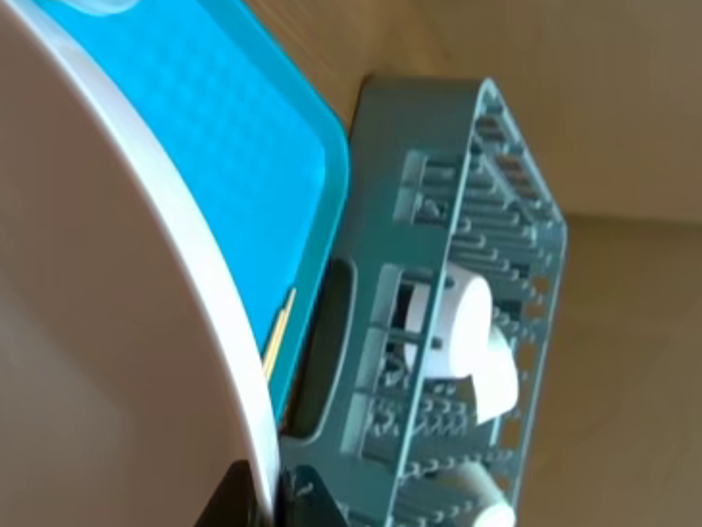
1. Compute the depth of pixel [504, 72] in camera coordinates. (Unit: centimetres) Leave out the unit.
73.2
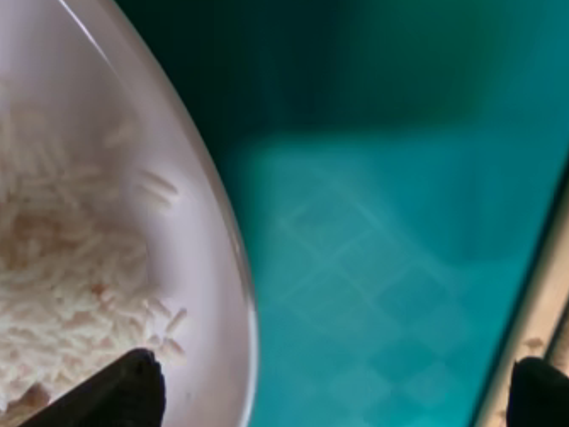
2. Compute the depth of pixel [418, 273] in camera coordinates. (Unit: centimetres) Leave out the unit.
11.1
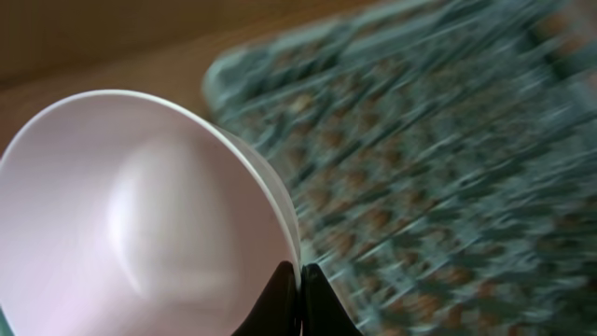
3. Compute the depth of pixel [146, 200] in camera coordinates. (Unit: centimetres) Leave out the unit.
13.1
